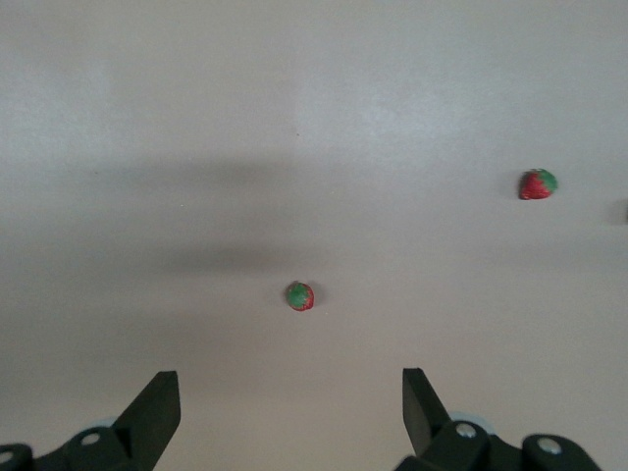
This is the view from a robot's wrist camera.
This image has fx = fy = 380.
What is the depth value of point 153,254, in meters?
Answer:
0.459
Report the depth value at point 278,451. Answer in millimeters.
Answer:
524
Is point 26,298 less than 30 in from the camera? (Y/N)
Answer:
Y
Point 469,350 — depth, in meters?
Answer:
0.484
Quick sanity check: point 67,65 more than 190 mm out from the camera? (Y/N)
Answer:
Y
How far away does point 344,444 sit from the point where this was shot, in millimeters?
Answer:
522
